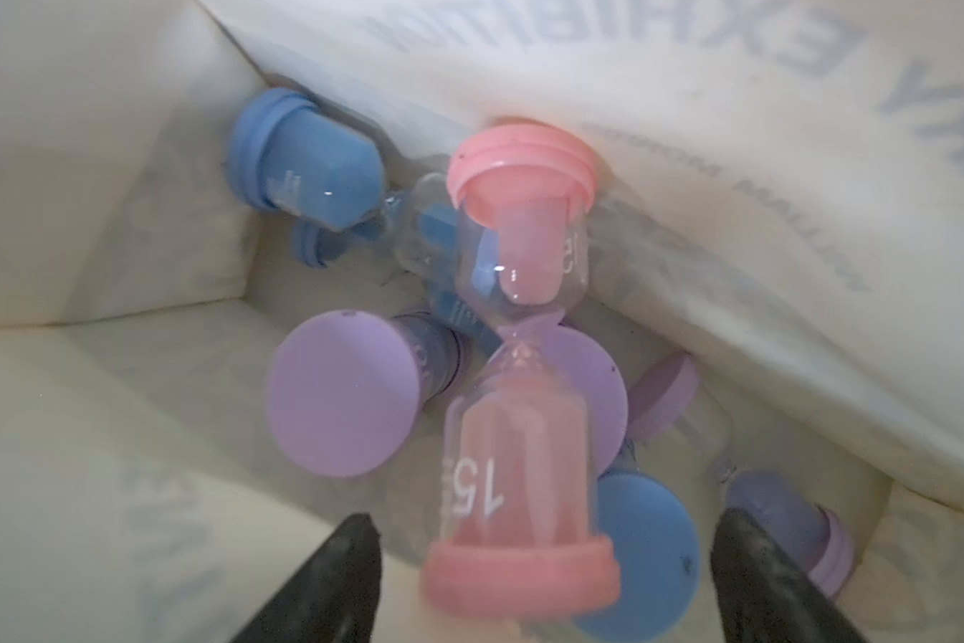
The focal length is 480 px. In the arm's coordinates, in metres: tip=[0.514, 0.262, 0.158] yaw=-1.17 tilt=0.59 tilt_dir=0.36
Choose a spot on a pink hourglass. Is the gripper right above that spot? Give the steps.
Pink hourglass: pixel (518, 402)
Spot straight below the gripper: (547, 539)
Offset right in the image ~ -0.006 m
Offset up in the image ~ 0.023 m
Image right, in the arm's axes = (cos(yaw), sin(yaw)) = (cos(-1.17), sin(-1.17)) = (0.390, -0.921)
Image up, in the arm's axes = (-sin(yaw), cos(yaw)) = (0.921, 0.390)
Move = offset right * image right + offset up * image up = -0.006 * (0.390, -0.921) + 0.023 * (0.921, 0.390) = (0.019, 0.014) m
Goal = tip + move = (0.514, 0.262) + (0.019, 0.014) = (0.533, 0.276) m
Distance to move = sqrt(0.019**2 + 0.014**2) = 0.024 m
Lined up (within 0.02 m)? 0.024 >= 0.02, so no
